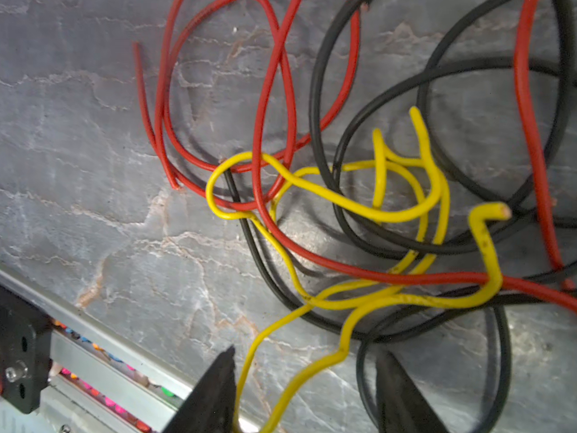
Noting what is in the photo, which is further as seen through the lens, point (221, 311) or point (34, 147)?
point (34, 147)

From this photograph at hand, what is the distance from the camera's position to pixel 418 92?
10.1 cm

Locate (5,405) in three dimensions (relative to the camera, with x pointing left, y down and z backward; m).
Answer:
(0.212, 0.132, -0.248)

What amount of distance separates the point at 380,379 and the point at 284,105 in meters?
0.098

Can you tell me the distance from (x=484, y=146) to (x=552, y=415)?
0.301 feet

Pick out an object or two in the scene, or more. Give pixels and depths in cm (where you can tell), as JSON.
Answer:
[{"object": "yellow cable", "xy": [484, 245]}, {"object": "tangled cables", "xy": [390, 218]}, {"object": "tabletop", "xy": [11, 101], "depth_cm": 19.4}]

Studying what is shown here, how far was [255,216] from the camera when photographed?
13.3 cm

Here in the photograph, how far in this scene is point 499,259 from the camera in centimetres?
10.2

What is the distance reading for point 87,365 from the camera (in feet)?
0.686

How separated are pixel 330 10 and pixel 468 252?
0.317ft

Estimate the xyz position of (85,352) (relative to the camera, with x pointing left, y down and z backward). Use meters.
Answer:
(0.131, 0.081, -0.208)

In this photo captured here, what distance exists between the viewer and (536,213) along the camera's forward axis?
0.091m

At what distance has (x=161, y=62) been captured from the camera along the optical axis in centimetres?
14.3

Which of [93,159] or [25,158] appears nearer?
[93,159]

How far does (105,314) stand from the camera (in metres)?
0.191

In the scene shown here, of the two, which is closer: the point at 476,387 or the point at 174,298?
the point at 476,387

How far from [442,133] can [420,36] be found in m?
0.033

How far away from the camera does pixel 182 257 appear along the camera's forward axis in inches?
6.28
